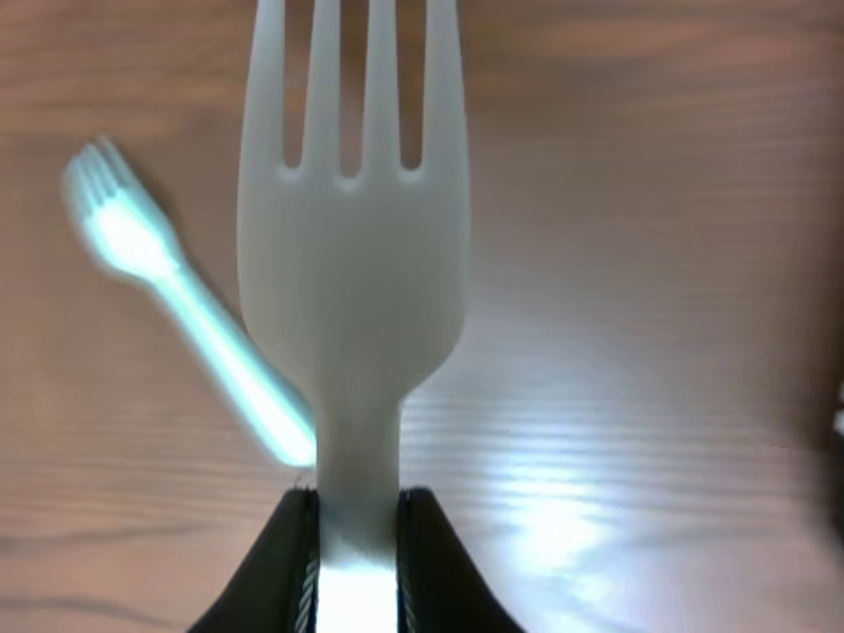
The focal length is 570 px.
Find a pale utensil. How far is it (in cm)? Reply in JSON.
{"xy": [123, 225], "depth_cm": 22.4}
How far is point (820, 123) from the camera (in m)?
0.19
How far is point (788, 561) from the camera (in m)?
0.24
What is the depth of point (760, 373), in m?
0.22
